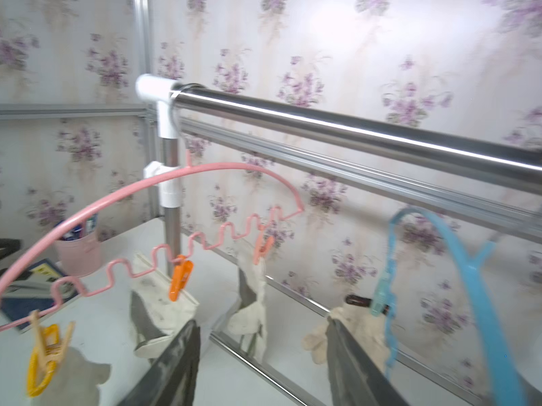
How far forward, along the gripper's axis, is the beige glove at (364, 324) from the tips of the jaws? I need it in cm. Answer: The approach depth from the fingertips to the beige glove at (364, 324) is about 17.0 cm.
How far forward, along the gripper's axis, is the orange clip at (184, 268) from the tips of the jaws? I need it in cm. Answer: The approach depth from the fingertips to the orange clip at (184, 268) is about 18.8 cm.
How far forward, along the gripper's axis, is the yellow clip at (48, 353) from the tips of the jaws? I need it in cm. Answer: The approach depth from the fingertips to the yellow clip at (48, 353) is about 8.2 cm.
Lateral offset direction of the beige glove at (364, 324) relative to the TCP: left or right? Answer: Compared with the jaws, the beige glove at (364, 324) is off to the right.
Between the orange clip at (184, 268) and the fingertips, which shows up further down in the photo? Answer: In the photo, the fingertips appear further down.
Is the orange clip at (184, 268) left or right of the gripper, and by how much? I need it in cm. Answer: Lining my fingers up with the orange clip at (184, 268) takes a sideways move of 11.0 cm to the left.
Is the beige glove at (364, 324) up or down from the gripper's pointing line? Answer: In the tool frame, the vertical direction toward the beige glove at (364, 324) is down.
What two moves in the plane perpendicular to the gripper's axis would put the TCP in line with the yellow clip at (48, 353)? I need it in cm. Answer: The alignment correction needed for the yellow clip at (48, 353) in the tool frame is 22.0 cm to the left and 14.9 cm down.
